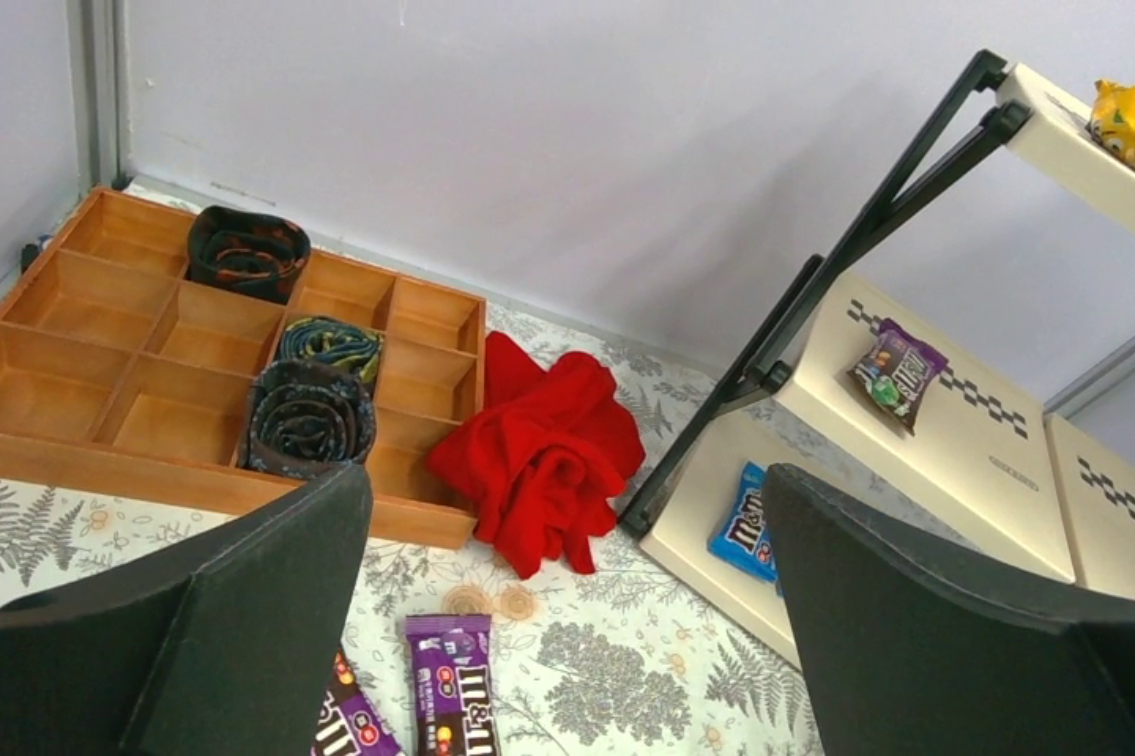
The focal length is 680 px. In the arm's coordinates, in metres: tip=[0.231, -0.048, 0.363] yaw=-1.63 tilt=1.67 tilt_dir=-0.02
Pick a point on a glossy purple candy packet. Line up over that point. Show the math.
Glossy purple candy packet: at (450, 637)
Going straight down, the gripper lands: below the image
Error right in the image ≈ 0.056 m
Error up in the image ≈ 0.121 m
Image right, in the arm's axes = (cos(yaw), sin(yaw)) = (cos(-1.63), sin(-1.63)) = (-0.059, -0.998)
Image up, in the arm's axes = (-sin(yaw), cos(yaw)) = (0.998, -0.059)
Move = error right * image right + error up * image up = 0.056 * (-0.059, -0.998) + 0.121 * (0.998, -0.059) = (0.117, -0.063) m
New position = tip + move = (0.231, -0.048) + (0.117, -0.063) = (0.348, -0.111) m
Length of the move = sqrt(0.117^2 + (-0.063)^2) = 0.133 m
Lined up before the move (within 0.02 m)? 0.133 >= 0.02, so no
